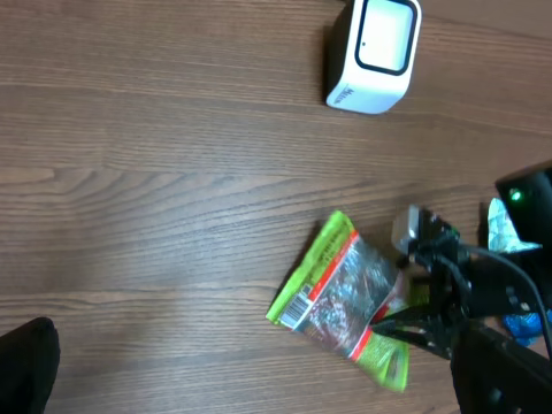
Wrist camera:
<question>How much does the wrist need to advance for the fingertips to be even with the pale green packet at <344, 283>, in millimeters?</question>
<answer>Around 258 millimeters</answer>
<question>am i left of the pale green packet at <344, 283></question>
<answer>Yes</answer>
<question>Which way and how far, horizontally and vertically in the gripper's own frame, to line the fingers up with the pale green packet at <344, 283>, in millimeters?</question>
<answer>102 millimeters right; 180 millimeters down</answer>
